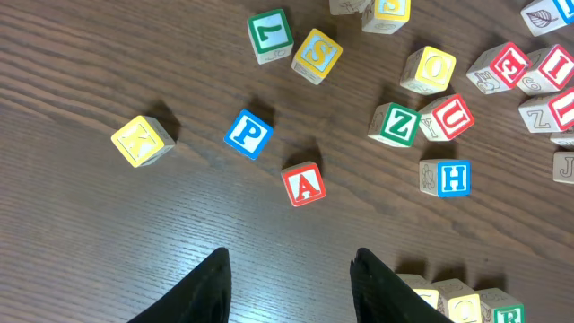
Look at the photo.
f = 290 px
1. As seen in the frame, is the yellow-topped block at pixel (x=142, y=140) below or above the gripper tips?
above
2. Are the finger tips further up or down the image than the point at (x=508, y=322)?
up
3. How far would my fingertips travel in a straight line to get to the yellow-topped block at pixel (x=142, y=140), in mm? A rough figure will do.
179 mm
